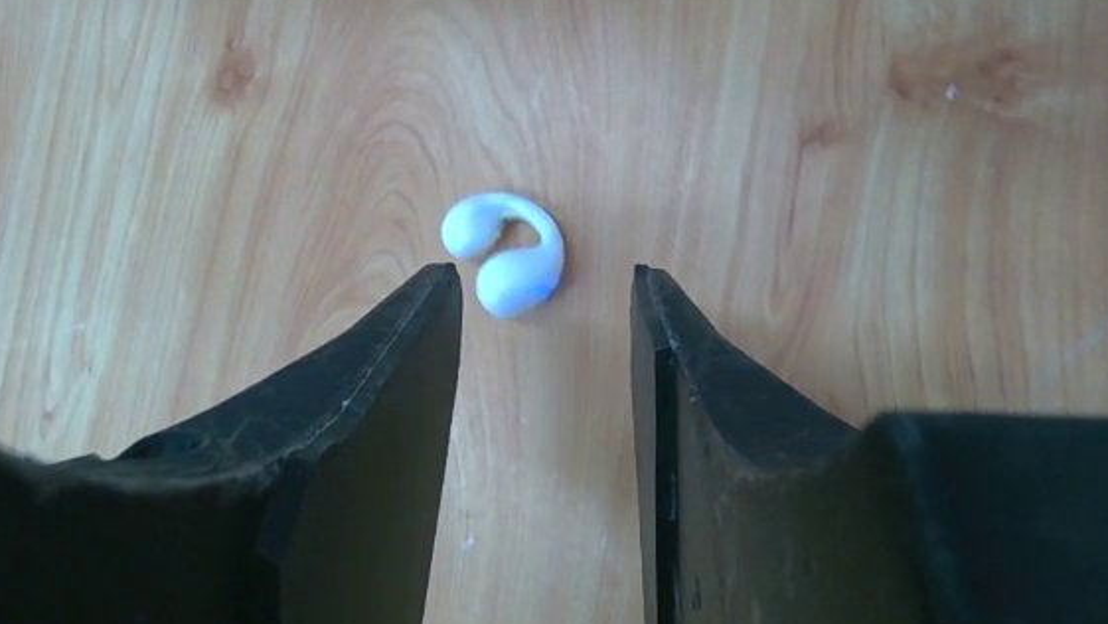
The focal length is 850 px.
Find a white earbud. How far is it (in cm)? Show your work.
Location: (522, 273)
Edges: (475, 195), (542, 300)
Size in the image = √((542 - 475)² + (300 - 195)²) = 125 px
True size ≈ 2.7 cm
Depth = focal length × true size / size in the image = 850 × 2.7 / 125 = 18.4 cm
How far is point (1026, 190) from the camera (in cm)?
16.4
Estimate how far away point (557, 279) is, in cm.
18.3
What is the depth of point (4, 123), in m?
0.230
